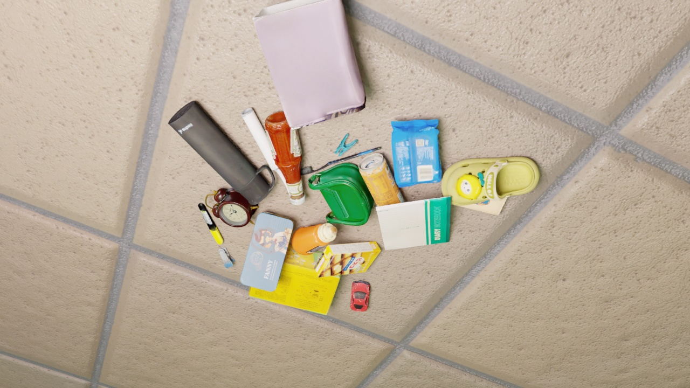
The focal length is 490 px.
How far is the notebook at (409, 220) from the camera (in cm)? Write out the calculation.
Edge pixels: (380, 228), (450, 218)
Actual size parallel to the image plane ≈ 15.2 cm
Apparent size = √((450 − 380)² + (228 − 218)²) = 71 px
Depth = focal length × actual size ÷ apparent size = 490 × 15.2 ÷ 71 = 104.9 cm
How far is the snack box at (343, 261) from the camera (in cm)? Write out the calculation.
Edge pixels: (318, 261), (377, 256)
Actual size parallel to the image plane ≈ 13.8 cm
Apparent size = √((377 − 318)² + (261 − 256)²) = 59 px
Depth = focal length × actual size ÷ apparent size = 490 × 13.8 ÷ 59 = 114.6 cm
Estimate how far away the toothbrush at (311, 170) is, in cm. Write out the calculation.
Edge pixels: (300, 172), (380, 149)
Actual size parallel to the image plane ≈ 17.4 cm
Apparent size = √((380 − 300)² + (172 − 149)²) = 83 px
Depth = focal length × actual size ÷ apparent size = 490 × 17.4 ÷ 83 = 102.7 cm
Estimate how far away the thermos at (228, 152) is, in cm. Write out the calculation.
Edge pixels: (179, 110), (267, 195)
Actual size parallel to the image plane ≈ 25.3 cm
Apparent size = √((267 − 179)² + (195 − 110)²) = 122 px
Depth = focal length × actual size ÷ apparent size = 490 × 25.3 ÷ 122 = 101.6 cm
